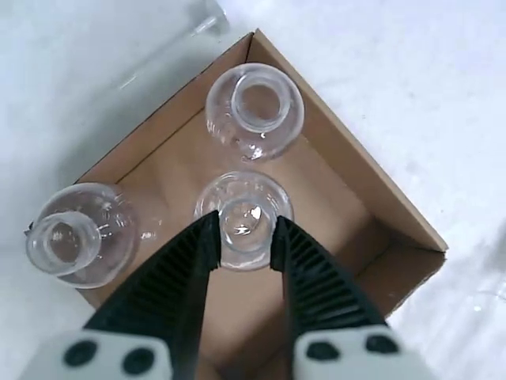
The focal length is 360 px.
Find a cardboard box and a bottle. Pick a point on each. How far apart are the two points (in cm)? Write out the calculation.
Cardboard box: at (349, 203), depth ≈ 24.3 cm
Bottle: at (83, 235), depth ≈ 12.6 cm
Difference across the image ≈ 12.3 cm
Depth difference = 24.3 - 12.6 = 11.7 cm
Straight-line distance = √(difference across the image² + depth difference²) = √(12.3² + 11.7²) = 17.0 cm
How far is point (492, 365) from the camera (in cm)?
24.4
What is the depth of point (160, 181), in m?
0.233
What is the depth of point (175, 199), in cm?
23.4
